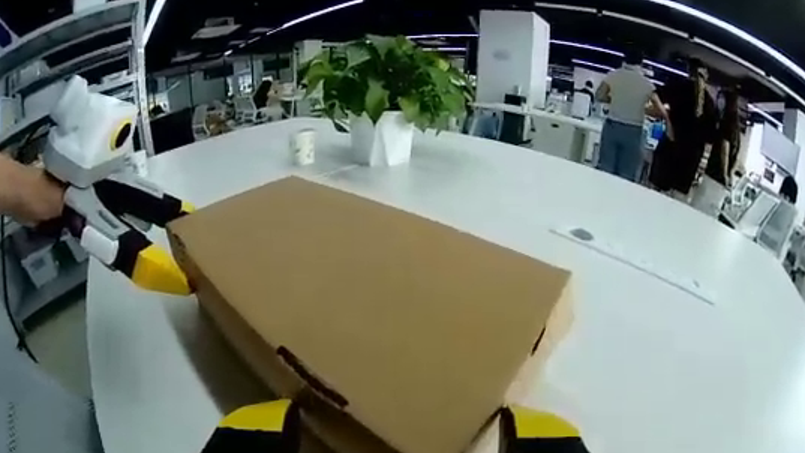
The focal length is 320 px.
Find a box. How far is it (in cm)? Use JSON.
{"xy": [375, 314], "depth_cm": 13.3}
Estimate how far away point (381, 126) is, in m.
0.629
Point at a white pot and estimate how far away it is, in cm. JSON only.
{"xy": [384, 143], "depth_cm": 65.6}
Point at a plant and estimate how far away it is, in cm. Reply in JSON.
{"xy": [375, 74], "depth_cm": 54.6}
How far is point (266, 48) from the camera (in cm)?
536.7
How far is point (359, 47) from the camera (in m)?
0.496
